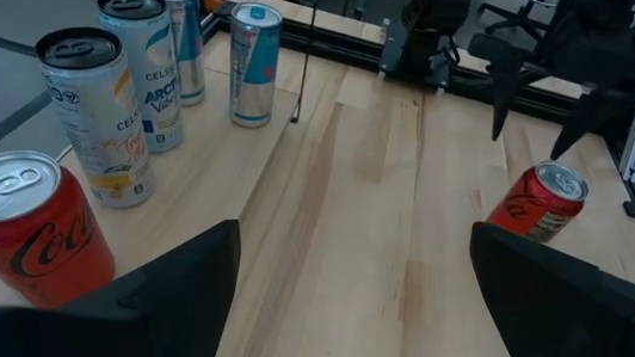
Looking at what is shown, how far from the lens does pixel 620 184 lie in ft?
1.937

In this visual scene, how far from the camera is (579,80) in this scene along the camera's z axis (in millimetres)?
339

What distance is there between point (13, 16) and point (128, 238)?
254.2 centimetres

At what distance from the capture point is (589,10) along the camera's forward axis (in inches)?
12.57

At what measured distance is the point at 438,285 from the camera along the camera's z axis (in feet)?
1.384

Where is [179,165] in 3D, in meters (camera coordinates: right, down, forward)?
(-0.148, -0.014, 0.420)

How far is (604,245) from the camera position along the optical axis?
50.0 cm

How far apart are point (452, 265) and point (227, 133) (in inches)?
12.10

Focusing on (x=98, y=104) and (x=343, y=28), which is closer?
(x=98, y=104)

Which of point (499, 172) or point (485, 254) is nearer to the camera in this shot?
point (485, 254)

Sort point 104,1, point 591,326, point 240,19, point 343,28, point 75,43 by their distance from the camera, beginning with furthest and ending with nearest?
point 343,28, point 240,19, point 104,1, point 75,43, point 591,326

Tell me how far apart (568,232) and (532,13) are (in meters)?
3.215

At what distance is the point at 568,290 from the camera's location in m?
0.073

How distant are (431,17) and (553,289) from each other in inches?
23.07

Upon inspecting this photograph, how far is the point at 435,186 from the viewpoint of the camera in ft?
1.724

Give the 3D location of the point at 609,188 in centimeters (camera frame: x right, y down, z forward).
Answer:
(45.5, 1.5, 58.2)

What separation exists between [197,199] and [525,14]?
3363 millimetres

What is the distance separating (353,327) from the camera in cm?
37.7

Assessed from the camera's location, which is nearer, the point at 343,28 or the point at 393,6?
the point at 343,28

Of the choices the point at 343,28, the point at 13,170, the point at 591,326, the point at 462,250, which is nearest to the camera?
the point at 591,326

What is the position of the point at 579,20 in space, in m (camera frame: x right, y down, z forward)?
(0.229, -0.138, 0.326)

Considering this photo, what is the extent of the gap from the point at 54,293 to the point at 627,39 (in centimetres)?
48.7

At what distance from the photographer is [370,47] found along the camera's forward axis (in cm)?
72.9
